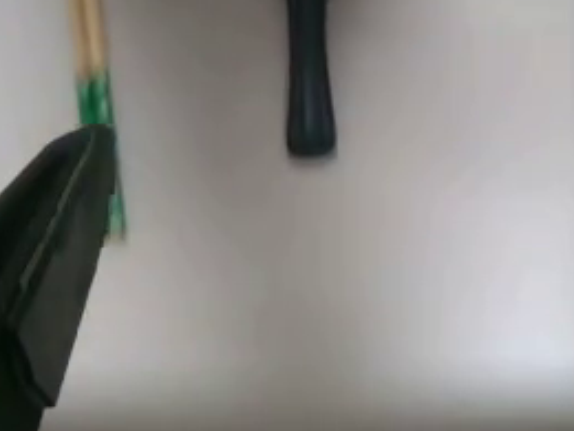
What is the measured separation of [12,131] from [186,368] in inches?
5.32

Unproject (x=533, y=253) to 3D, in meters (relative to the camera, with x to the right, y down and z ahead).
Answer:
(0.115, 0.017, 0.327)

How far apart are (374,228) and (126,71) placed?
0.449ft

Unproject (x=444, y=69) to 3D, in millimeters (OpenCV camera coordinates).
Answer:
(74, -68, 325)

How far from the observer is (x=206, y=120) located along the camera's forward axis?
1.096 ft

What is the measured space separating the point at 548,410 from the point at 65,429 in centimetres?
22.3

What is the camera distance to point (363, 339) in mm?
334

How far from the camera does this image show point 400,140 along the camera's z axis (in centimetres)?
33.0

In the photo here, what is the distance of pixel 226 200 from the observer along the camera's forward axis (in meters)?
0.336

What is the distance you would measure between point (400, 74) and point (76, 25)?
0.500 ft

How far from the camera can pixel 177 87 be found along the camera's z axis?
334 millimetres

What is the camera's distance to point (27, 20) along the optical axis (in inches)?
13.03

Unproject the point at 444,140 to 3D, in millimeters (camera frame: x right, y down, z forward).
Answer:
(74, -35, 328)

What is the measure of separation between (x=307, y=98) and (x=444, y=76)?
0.067m

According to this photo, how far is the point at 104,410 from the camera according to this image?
33.9 centimetres

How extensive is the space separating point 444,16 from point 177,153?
0.460 ft

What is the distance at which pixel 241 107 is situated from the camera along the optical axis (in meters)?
0.333

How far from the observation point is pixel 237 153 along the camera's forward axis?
0.335 m
